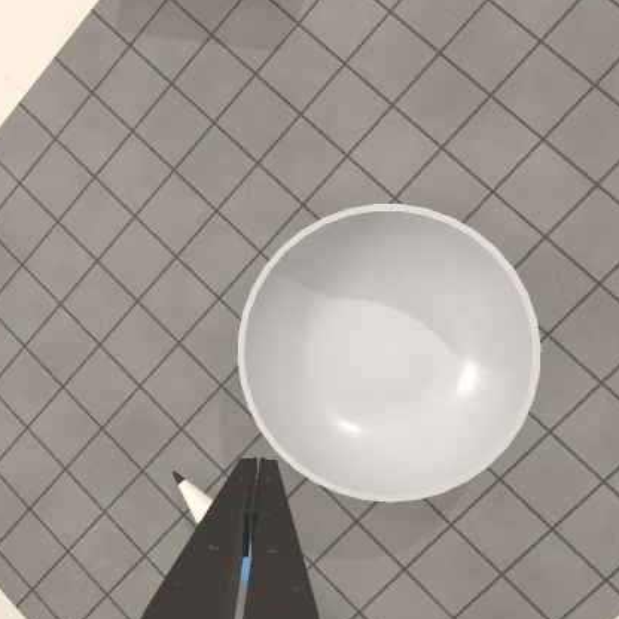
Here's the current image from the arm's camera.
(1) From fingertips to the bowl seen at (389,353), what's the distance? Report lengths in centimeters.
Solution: 10.3
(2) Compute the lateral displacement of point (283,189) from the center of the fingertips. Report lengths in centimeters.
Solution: 0.5 to the right
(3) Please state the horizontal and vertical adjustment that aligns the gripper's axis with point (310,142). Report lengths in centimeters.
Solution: 1.9 to the right, then 10.8 up
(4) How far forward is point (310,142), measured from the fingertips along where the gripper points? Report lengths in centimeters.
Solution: 13.0
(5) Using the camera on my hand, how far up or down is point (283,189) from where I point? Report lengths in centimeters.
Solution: 8.5 up
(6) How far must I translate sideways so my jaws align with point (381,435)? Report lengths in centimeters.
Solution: 5.3 to the right
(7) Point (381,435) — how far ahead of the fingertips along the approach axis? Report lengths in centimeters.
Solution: 6.8
